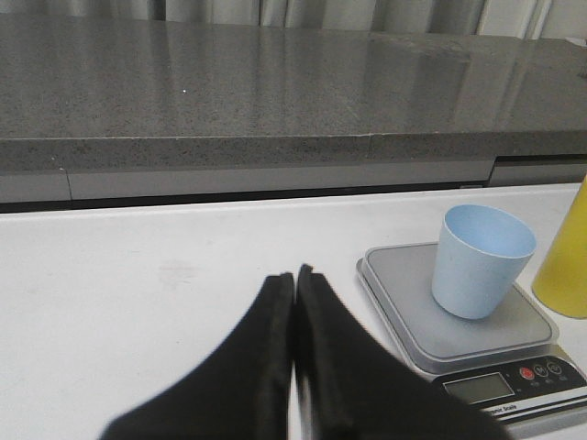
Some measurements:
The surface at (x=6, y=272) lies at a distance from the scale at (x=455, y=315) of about 17.2 inches.
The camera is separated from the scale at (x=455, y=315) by 16.1 inches.
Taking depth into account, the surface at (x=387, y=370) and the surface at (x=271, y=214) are 20.2 inches apart.
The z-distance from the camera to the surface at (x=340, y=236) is 21.9 inches.
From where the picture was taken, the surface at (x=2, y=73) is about 25.6 inches away.
